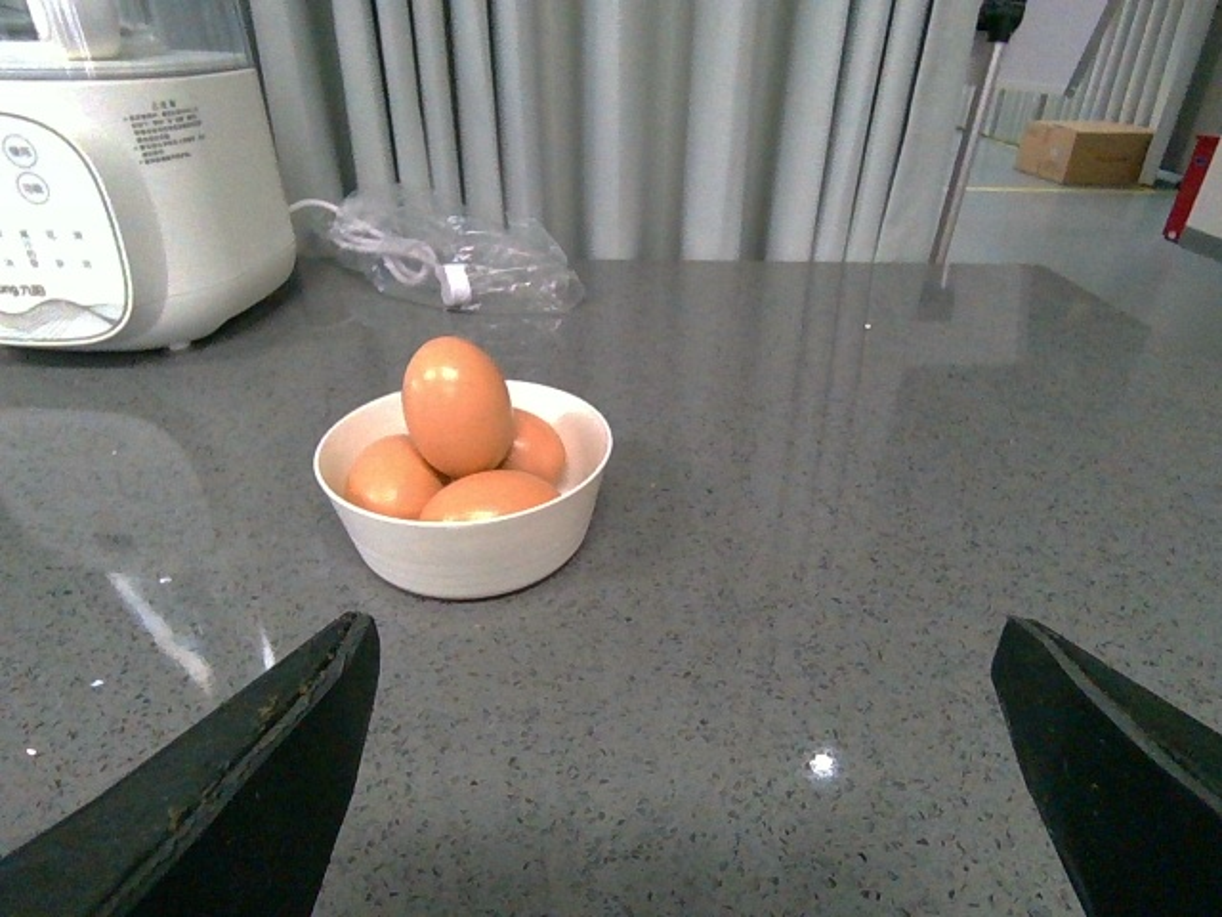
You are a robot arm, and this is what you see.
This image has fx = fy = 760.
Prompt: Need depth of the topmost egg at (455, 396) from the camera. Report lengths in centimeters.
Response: The topmost egg at (455, 396) sits about 29 centimeters away.

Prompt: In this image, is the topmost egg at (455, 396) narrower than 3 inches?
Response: Yes

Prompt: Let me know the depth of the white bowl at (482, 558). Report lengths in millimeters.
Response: It's 276 millimeters away.

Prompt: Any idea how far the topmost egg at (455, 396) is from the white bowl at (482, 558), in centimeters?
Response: About 6 centimeters.

